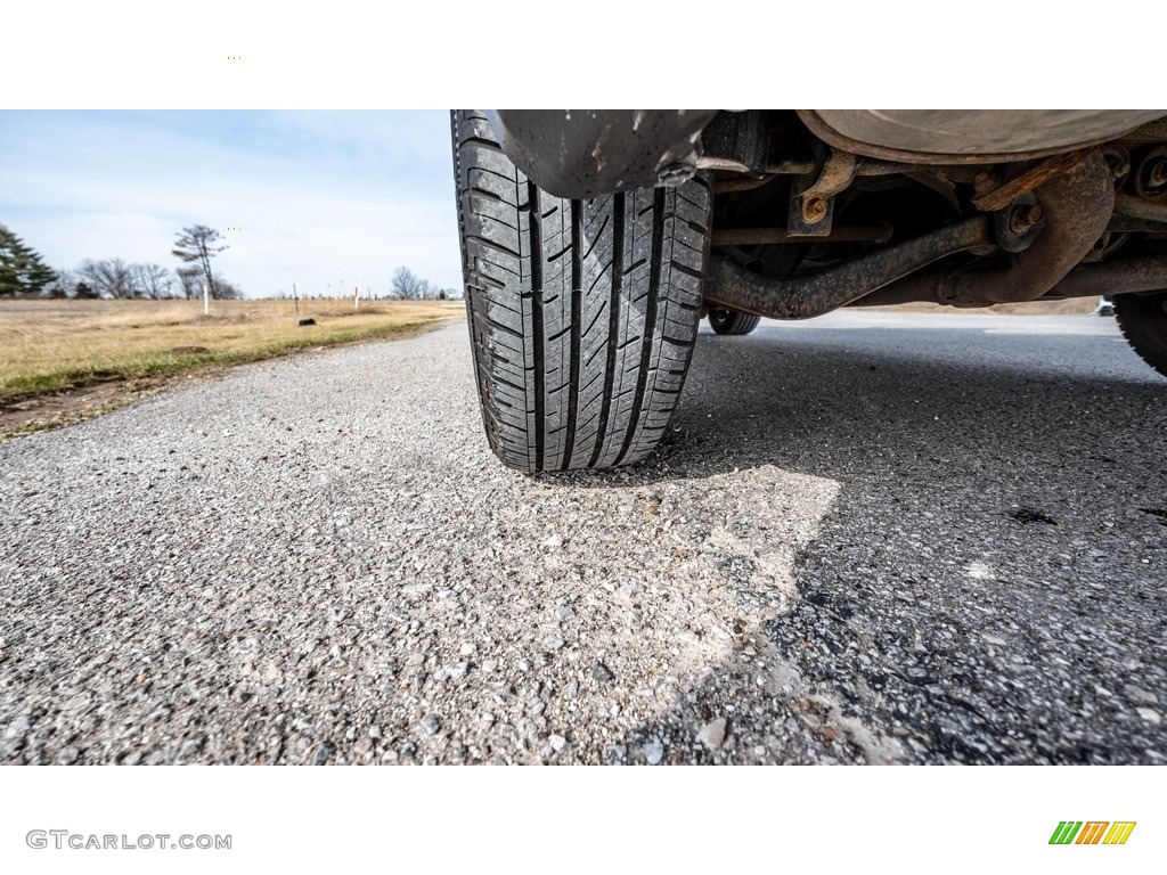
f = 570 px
Input: Looking at the picture, what's the actual width of the rusty metal bracket at x=819, y=195? [m] No need to be exact. Number only.
Output: 0.05
Input: Tell me how long the rusty metal bracket at x=819, y=195 is, end to end. [m] No need to be exact. Number only.
Output: 0.10
Input: Is the breadth of the car tire at x=576, y=309 smaller than 0.2 m? (Y/N)
Output: N.
Input: For this image, determine the depth of the car tire at x=576, y=309. [m] No need to be exact. Number only.
Output: 0.62
